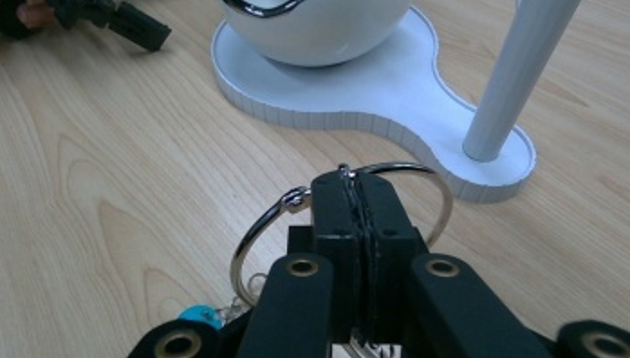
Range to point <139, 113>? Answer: approx. 0.268 m
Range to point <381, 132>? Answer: approx. 0.246 m
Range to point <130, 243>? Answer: approx. 0.206 m
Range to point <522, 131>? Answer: approx. 0.226 m
